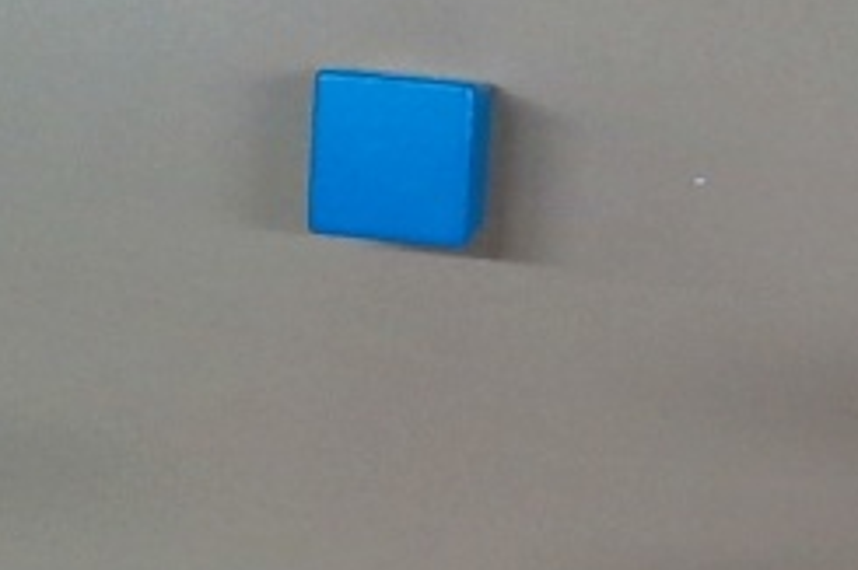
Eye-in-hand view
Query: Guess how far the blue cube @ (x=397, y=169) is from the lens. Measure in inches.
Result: I'd say 16.2 inches.
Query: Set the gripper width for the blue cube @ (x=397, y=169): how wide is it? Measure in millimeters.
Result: Close to 52 millimeters.
